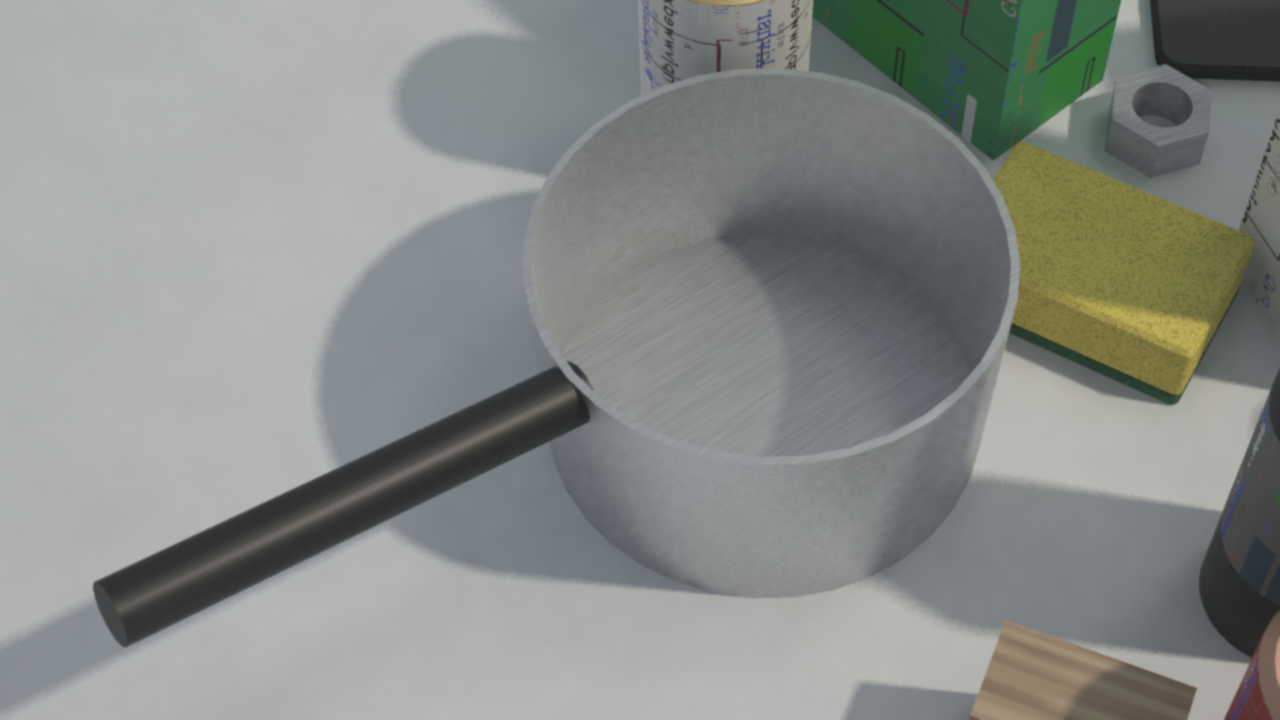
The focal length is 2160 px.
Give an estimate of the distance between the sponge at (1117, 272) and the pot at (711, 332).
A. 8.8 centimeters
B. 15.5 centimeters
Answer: B. 15.5 centimeters
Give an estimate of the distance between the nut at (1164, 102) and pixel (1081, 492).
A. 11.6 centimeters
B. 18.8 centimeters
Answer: B. 18.8 centimeters
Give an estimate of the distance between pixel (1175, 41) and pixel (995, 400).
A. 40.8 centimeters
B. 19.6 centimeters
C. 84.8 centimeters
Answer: B. 19.6 centimeters
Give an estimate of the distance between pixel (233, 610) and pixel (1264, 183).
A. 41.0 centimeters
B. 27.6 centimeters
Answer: A. 41.0 centimeters
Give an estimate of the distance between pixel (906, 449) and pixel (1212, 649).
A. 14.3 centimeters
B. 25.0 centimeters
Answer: A. 14.3 centimeters
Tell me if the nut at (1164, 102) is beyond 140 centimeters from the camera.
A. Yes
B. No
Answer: B. No
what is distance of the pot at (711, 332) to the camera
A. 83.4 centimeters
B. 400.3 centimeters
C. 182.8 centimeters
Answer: A. 83.4 centimeters
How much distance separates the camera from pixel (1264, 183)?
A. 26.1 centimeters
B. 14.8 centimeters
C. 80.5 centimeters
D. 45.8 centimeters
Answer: C. 80.5 centimeters
